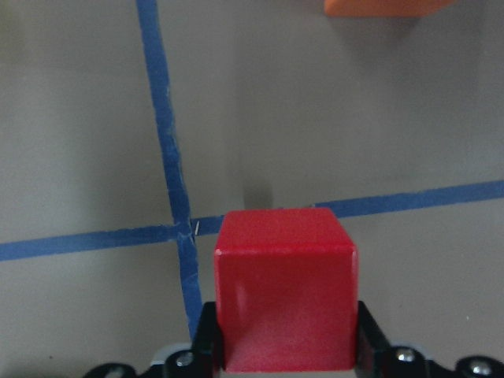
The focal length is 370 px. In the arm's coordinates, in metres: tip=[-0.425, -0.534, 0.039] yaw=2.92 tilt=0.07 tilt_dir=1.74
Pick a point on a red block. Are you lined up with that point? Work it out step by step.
Red block: pixel (286, 263)
Where the gripper would land: (282, 321)
Error right in the image ≈ 0.000 m
Error up in the image ≈ 0.036 m
Image right, in the arm's axes = (cos(yaw), sin(yaw)) = (cos(2.92), sin(2.92)) = (-0.976, 0.220)
Image up, in the arm's axes = (-sin(yaw), cos(yaw)) = (-0.220, -0.976)
Move = error right × image right + error up × image up = 0.000 × (-0.976, 0.220) + 0.036 × (-0.220, -0.976) = (-0.008, -0.035) m
Target = tip + move = (-0.425, -0.534) + (-0.008, -0.035) = (-0.433, -0.569) m
Length of the move = √((-0.008)² + (-0.035)²) = 0.036 m
Lined up (within 0.02 m)? 0.036 ≥ 0.02, so no
